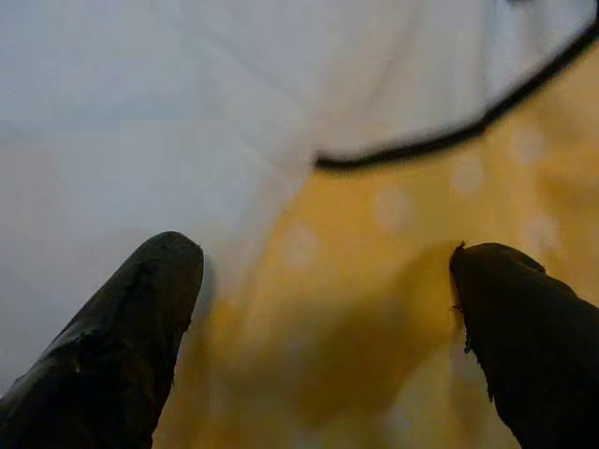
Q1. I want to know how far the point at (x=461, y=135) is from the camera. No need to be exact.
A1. It's 0.12 meters away.

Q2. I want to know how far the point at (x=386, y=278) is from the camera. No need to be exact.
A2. It's 0.11 meters away.

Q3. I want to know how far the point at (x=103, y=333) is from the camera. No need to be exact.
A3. It's 0.06 meters away.

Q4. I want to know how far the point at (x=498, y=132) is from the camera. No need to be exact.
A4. It's 0.12 meters away.

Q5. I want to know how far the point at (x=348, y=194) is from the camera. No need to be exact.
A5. It's 0.12 meters away.

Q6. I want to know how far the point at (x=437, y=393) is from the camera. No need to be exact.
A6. It's 0.10 meters away.

